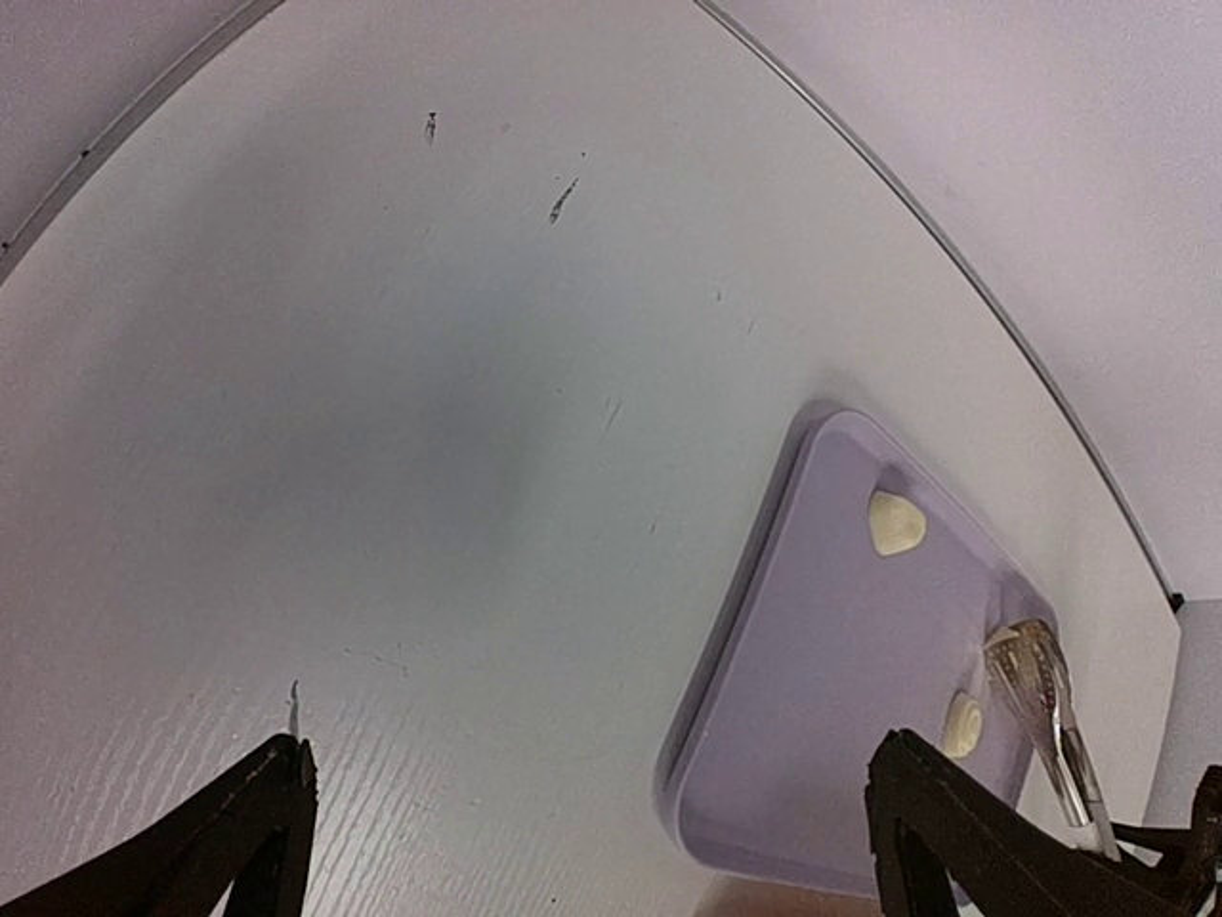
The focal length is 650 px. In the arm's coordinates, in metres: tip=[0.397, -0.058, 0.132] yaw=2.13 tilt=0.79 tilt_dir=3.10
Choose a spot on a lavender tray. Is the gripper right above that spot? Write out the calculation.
Lavender tray: at (850, 644)
Where the gripper would land: (403, 668)
Error right in the image ≈ 0.209 m
Error up in the image ≈ -0.006 m (as if seen from straight overhead; perspective puts the point's pixel above the landing spot)
Image right, in the arm's axes = (cos(yaw), sin(yaw)) = (cos(2.13), sin(2.13)) = (-0.531, 0.848)
Image up, in the arm's axes = (-sin(yaw), cos(yaw)) = (-0.848, -0.531)
Move = error right × image right + error up × image up = 0.209 × (-0.531, 0.848) + (-0.006) × (-0.848, -0.531) = (-0.106, 0.180) m
Target = tip + move = (0.397, -0.058) + (-0.106, 0.180) = (0.291, 0.122) m
Distance to move = √((-0.106)² + 0.180²) = 0.209 m
Lined up (within 0.02 m)? 0.209 ≥ 0.02, so no
